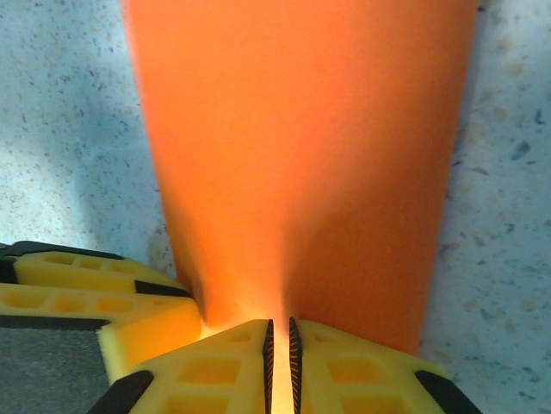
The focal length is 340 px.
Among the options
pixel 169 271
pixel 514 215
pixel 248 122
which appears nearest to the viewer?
pixel 514 215

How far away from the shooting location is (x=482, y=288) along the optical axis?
2.74 inches

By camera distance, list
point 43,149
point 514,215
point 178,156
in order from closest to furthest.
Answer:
point 514,215
point 178,156
point 43,149

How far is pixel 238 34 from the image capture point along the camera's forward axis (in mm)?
83

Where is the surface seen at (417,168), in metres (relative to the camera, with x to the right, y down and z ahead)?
(0.028, -0.008, 0.067)

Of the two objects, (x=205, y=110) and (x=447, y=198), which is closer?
(x=447, y=198)

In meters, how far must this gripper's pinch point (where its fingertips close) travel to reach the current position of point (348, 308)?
0.022

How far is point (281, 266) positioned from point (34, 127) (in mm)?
180

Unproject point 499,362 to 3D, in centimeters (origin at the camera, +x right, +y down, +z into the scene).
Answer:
(4.7, 3.2, 7.1)

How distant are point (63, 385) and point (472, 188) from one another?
10.7 centimetres

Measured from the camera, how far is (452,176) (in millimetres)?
69

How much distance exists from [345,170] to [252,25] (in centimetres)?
4.1

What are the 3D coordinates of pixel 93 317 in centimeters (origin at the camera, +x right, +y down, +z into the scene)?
(-4.9, 2.9, 9.0)

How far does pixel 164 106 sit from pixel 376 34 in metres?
0.075

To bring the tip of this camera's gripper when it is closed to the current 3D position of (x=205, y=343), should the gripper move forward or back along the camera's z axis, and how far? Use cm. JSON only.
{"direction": "back", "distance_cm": 1.8}

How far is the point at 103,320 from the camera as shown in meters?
0.090

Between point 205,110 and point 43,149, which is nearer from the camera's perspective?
point 205,110

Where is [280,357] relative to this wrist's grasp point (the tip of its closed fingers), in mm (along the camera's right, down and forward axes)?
(0, 10, 8)

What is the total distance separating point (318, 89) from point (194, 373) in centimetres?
6.6

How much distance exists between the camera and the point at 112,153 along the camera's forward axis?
145mm

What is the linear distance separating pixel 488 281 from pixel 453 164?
0.083 ft

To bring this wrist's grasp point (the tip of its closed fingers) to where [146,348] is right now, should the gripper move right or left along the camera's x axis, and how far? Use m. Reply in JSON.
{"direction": "left", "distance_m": 0.039}

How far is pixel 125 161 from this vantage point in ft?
0.459

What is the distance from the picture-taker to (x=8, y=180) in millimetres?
236

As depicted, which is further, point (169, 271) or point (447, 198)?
point (169, 271)

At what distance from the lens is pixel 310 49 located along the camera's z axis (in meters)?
0.073

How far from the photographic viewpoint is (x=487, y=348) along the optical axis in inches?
2.82
